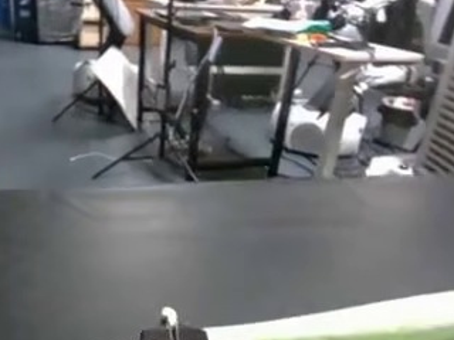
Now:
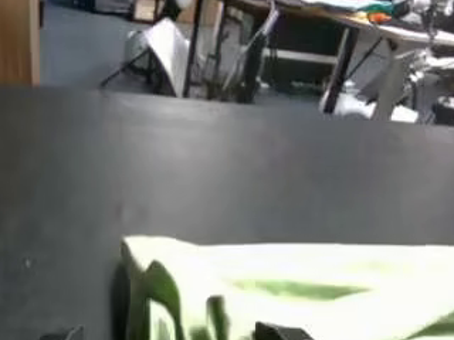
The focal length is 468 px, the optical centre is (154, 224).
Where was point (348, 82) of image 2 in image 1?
[296, 91]
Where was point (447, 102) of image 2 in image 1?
[391, 103]
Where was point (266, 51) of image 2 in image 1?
[213, 69]
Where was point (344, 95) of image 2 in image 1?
[294, 107]
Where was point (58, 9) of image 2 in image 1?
[2, 44]
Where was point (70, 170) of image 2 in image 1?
[21, 318]
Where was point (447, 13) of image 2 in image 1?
[380, 19]
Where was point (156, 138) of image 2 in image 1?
[113, 249]
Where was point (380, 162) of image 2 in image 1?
[349, 240]
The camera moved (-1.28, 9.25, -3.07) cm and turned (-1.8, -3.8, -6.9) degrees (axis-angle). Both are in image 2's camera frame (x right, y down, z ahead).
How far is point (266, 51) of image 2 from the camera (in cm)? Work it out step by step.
Same point in image 1: (213, 69)
Lens distortion: small
Corrected for the turn = (213, 69) rotated by (1.8, 3.8, 6.9) degrees = (265, 61)
Shift in y = 61 − 51 = 10 px
Pixels from centre = 61 − 224 = -163 px
Depth = (focal length × move down − pixels from centre × move ahead) / shift = (468 × 9.25 − (-163) × (-3.07)) / 10 = (4329 − 500.41) / 10 = 3828.59 / 10 = 382.9 cm
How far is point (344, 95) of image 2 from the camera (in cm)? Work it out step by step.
Same point in image 1: (294, 107)
Lens distortion: small
Corrected for the turn = (294, 107) rotated by (1.8, 3.8, 6.9) degrees = (344, 109)
Shift in y = 109 − 95 = 14 px
Pixels from centre = 109 − 224 = -115 px
Depth = (focal length × move down − pixels from centre × move ahead) / shift = (468 × 9.25 − (-115) × (-3.07)) / 14 = (4329 − 353.05) / 14 = 3975.95 / 14 = 284.0 cm
